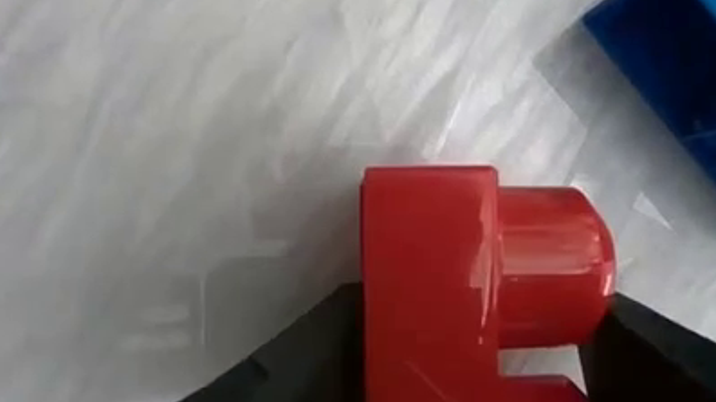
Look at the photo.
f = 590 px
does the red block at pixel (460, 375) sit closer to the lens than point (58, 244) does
Yes.

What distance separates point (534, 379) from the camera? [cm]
Approx. 9.2cm.

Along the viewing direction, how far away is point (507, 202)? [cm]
Approx. 8.6cm.

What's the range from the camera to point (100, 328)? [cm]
Approx. 10.9cm.

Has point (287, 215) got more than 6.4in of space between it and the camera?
No.

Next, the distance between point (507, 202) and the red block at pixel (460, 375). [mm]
Approx. 26mm.

